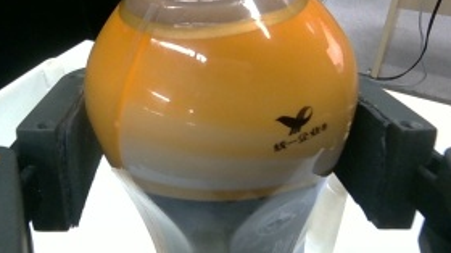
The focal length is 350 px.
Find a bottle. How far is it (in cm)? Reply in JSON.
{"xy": [221, 76], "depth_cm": 6.0}
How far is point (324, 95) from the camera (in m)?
0.07
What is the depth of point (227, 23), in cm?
6.3
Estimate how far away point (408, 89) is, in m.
1.48
